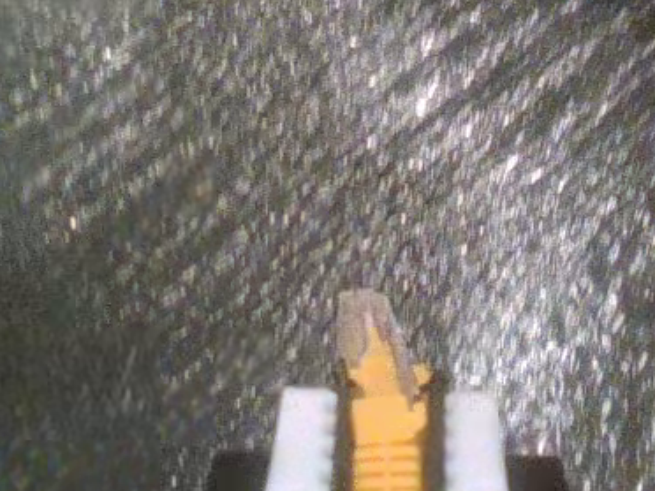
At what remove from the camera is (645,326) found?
365 mm

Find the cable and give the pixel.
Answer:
(381, 444)

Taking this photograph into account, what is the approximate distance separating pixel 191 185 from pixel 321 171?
1.72 inches

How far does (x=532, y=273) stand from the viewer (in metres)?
0.364

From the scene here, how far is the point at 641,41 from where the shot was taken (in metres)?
0.357

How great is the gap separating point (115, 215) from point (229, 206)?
1.48 inches

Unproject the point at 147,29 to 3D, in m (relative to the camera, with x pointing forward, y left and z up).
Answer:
(0.356, 0.059, 0.072)

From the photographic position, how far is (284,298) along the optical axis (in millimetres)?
366

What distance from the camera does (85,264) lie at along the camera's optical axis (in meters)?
0.365

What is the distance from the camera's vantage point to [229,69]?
0.357 metres

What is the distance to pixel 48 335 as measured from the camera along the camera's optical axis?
36.7 centimetres

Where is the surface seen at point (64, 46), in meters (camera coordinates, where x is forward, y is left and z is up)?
(0.356, 0.086, 0.065)

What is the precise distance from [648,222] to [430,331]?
8.4 cm

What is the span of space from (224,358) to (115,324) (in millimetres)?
38

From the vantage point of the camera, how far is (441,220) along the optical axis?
0.363 metres
